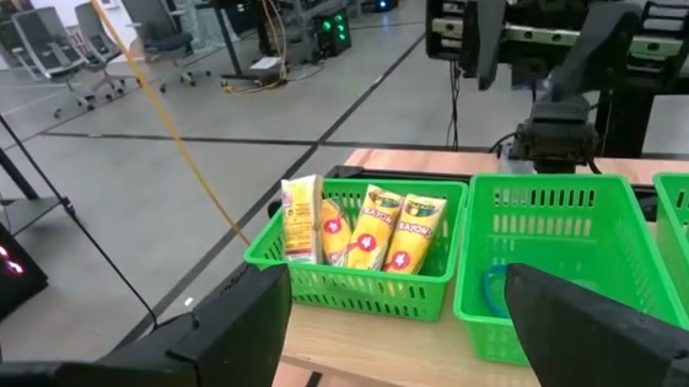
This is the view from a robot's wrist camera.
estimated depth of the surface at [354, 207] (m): 0.35
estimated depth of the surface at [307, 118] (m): 3.33
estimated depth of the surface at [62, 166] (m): 3.43
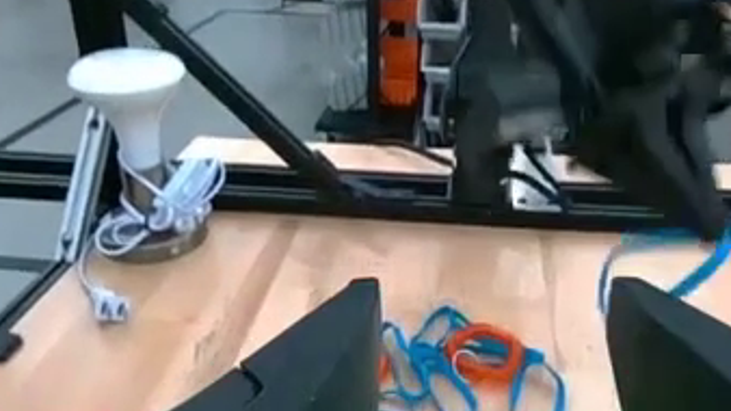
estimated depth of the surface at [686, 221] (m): 0.32
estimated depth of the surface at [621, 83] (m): 0.32
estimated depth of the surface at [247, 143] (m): 0.84
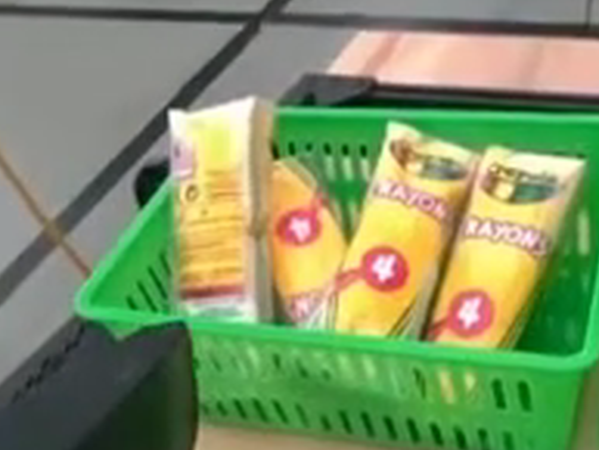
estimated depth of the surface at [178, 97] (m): 2.60
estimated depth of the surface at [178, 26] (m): 2.93
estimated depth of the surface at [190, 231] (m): 0.32
